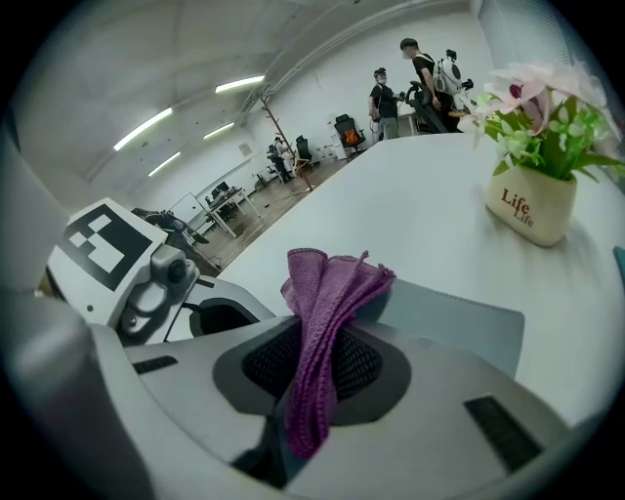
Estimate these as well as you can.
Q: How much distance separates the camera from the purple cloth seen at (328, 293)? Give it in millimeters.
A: 99 millimeters
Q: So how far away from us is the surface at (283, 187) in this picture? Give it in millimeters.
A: 4316 millimeters
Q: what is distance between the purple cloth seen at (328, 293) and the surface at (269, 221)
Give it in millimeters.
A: 2991 millimeters
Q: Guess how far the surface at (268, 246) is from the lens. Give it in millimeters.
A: 311 millimeters
